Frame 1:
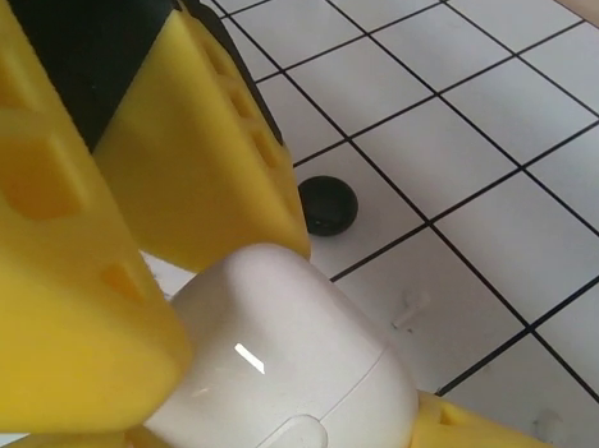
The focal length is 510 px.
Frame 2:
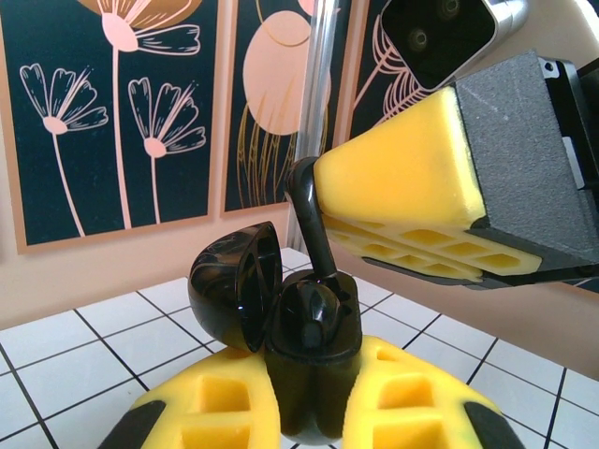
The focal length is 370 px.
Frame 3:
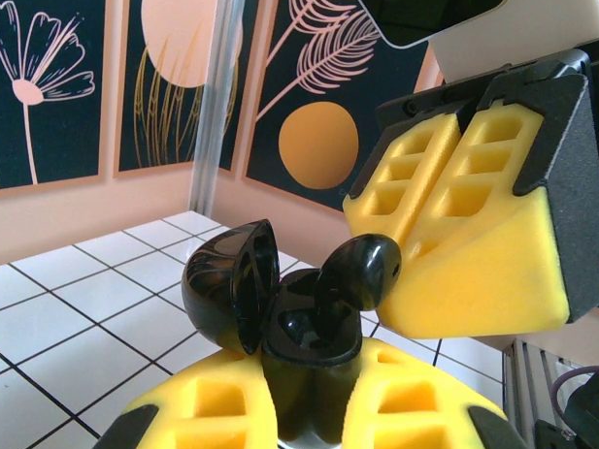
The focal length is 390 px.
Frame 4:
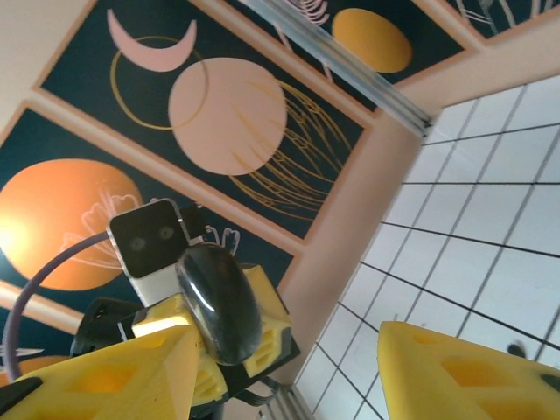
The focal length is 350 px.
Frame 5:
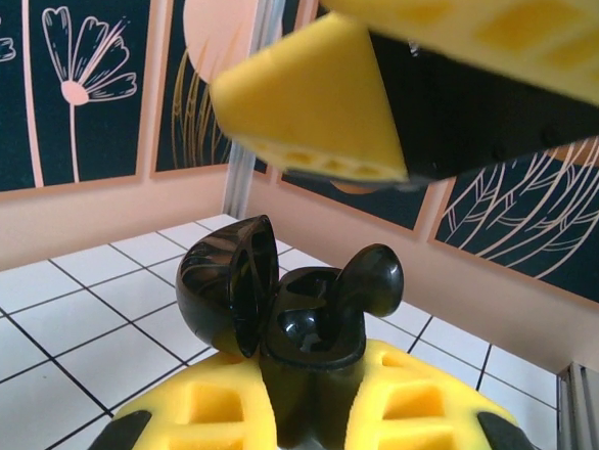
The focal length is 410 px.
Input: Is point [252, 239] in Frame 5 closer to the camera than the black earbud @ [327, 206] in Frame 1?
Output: Yes.
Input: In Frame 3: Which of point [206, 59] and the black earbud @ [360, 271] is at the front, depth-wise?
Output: The black earbud @ [360, 271].
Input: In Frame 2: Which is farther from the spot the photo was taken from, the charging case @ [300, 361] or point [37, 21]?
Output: Point [37, 21].
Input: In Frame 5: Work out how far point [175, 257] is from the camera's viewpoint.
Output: 697 mm.
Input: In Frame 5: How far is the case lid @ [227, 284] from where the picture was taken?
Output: 83 mm.
